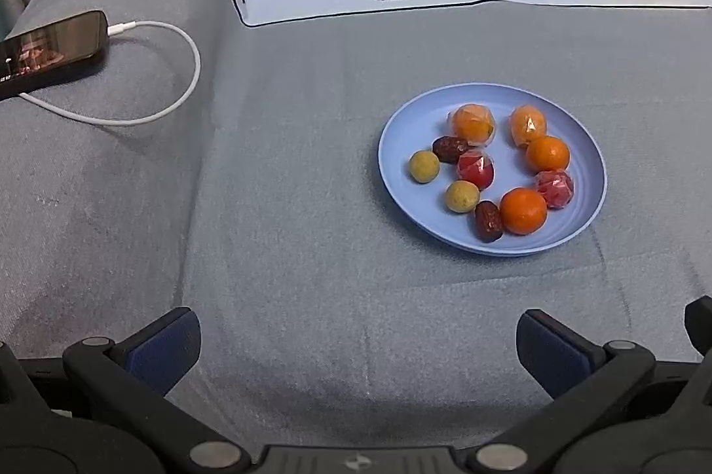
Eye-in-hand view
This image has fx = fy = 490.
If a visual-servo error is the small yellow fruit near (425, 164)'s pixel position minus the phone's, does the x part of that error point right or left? Right
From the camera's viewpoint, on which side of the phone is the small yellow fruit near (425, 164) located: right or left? Right
